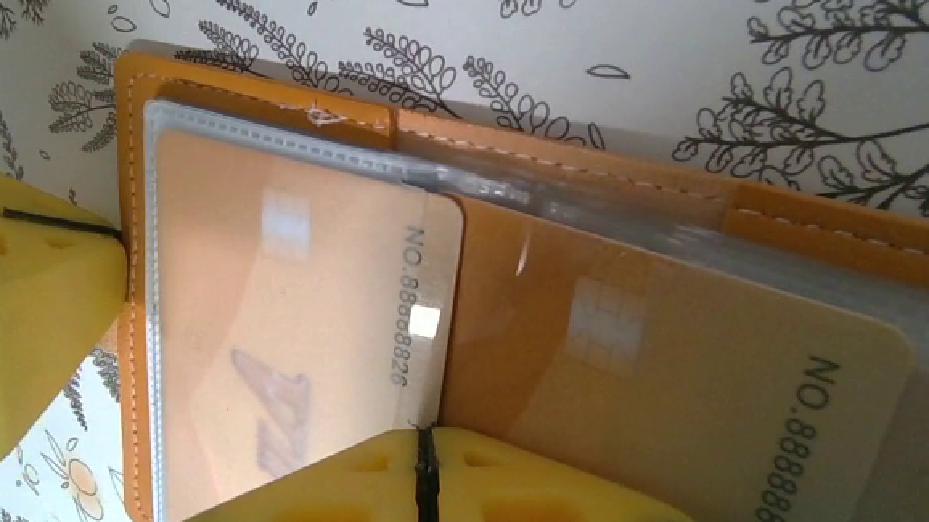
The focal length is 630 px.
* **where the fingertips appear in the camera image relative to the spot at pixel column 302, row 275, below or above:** below
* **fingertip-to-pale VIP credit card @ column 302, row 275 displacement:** left: 0.019 metres, then up: 0.023 metres, then forward: 0.014 metres
